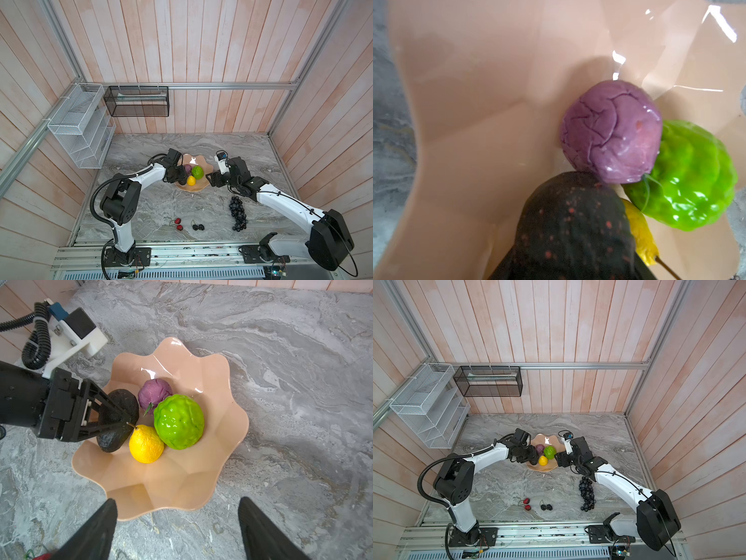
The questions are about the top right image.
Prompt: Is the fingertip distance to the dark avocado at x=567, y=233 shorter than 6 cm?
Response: yes

